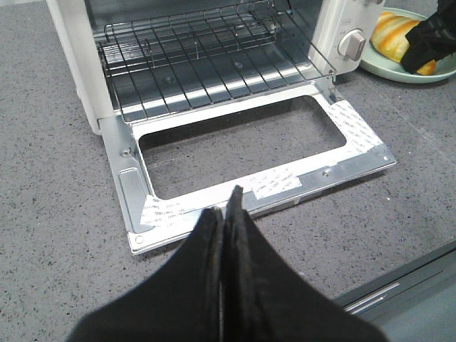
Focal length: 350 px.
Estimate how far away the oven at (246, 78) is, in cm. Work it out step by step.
True size ≈ 33.3 cm
Edge pixels: (91, 127), (365, 42)
Size in the image = sqrt((365 - 91)^2 + (127 - 42)^2) = 287 px
Depth = focal length * true size / size in the image = 350 * 33.3 / 287 = 40.6 cm
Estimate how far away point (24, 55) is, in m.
0.517
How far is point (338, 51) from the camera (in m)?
0.444
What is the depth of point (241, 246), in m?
0.092
